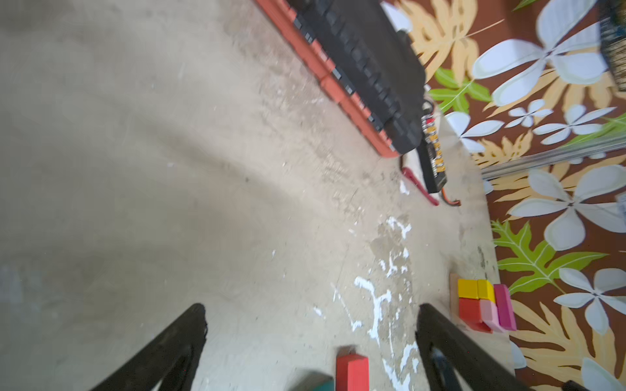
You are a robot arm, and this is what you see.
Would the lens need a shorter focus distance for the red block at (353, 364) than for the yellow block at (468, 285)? yes
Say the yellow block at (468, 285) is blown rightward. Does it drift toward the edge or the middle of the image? the edge
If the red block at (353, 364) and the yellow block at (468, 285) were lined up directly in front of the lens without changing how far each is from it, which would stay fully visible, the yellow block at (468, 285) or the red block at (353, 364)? the red block
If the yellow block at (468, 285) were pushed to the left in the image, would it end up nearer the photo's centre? yes
